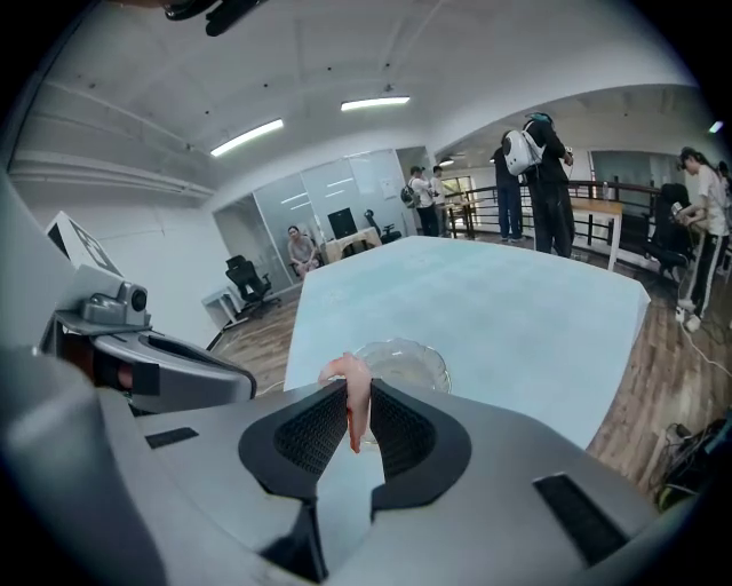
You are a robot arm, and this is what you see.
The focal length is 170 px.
quick q: the surface at (351, 309) farther from cam than the surface at (334, 187)?
Nope.
What distance separates the surface at (263, 325) from the surface at (426, 372) (millimetres)? A rough figure will do.
2709
Does the surface at (309, 234) lie farther from the camera than the table at (503, 297)?
Yep.
